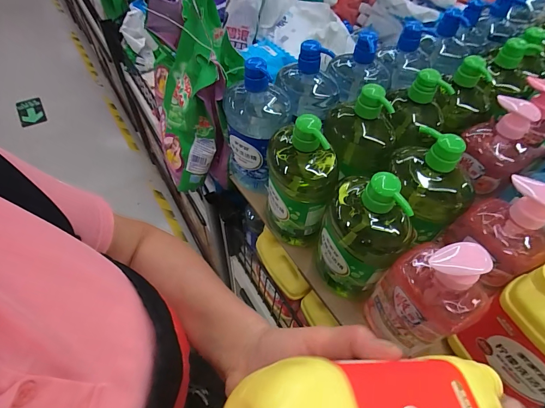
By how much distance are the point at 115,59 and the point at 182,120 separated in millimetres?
880

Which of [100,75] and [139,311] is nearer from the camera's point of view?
[139,311]

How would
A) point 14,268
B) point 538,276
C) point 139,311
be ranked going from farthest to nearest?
point 538,276
point 139,311
point 14,268

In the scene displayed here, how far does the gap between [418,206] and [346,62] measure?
0.956ft

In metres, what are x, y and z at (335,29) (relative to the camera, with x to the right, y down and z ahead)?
(0.141, -0.393, 0.728)

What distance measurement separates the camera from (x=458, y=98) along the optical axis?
53.0cm

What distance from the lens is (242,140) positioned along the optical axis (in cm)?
53.0

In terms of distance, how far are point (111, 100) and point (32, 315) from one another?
7.389ft

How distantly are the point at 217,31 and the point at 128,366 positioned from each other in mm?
787

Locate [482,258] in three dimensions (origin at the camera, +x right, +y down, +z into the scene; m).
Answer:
(0.198, 0.051, 0.306)

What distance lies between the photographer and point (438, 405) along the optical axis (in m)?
0.18

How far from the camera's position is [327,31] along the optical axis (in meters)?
0.74

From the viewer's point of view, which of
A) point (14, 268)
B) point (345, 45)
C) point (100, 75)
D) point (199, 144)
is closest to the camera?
point (14, 268)

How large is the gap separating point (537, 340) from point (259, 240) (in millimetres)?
437

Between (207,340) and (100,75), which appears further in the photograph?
(100,75)

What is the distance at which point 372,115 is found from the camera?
45.5 cm

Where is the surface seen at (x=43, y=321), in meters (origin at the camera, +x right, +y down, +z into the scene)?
(-0.134, 0.069, 0.190)

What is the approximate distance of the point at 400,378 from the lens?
17.7 centimetres

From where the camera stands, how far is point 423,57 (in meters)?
0.63

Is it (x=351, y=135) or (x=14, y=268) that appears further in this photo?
(x=351, y=135)

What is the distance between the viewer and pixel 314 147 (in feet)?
1.33

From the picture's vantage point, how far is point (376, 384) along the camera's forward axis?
16.7cm

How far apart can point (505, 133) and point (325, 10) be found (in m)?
0.50
